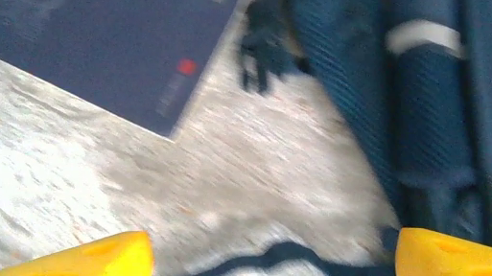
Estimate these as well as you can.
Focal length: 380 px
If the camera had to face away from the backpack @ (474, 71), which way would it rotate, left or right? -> Left.
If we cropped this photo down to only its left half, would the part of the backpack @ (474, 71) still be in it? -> No.
